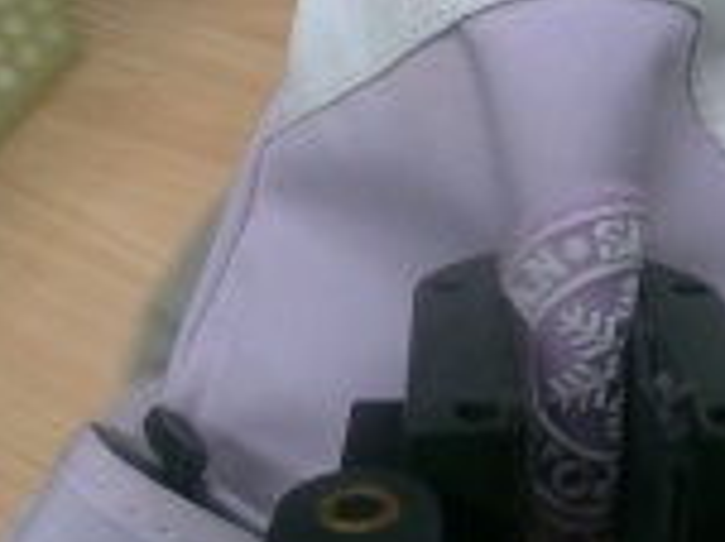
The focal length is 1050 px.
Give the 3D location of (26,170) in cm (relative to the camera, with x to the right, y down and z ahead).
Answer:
(-13.1, -4.0, 42.6)

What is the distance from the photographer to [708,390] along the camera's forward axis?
7.7 centimetres

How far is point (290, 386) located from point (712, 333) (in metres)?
0.053

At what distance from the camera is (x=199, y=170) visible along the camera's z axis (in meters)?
0.416

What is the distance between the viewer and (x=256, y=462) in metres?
0.126

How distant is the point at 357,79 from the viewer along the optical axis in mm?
111

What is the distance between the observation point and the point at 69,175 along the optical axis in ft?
1.386

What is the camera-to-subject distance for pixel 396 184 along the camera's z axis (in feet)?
0.369

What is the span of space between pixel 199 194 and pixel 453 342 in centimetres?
33.0

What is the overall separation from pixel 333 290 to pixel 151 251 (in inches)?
11.16

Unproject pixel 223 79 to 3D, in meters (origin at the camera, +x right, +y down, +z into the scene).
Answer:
(-0.057, -0.080, 0.445)

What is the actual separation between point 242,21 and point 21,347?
17.7 centimetres

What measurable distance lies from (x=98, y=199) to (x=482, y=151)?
33.0 cm

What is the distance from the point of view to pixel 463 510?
7.5cm

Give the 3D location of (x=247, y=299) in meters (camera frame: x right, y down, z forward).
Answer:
(-0.013, 0.003, 0.123)

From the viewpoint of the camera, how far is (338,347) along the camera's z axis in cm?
12.1

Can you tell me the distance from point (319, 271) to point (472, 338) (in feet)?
0.116

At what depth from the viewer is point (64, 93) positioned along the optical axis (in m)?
0.451
